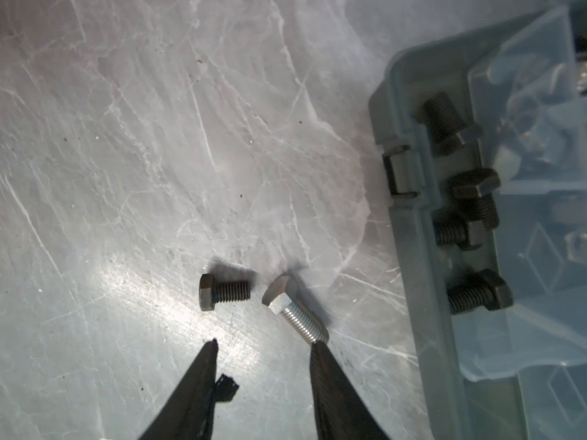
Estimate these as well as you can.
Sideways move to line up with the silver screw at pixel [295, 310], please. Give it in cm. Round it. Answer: 2 cm right
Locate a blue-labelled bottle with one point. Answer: not found
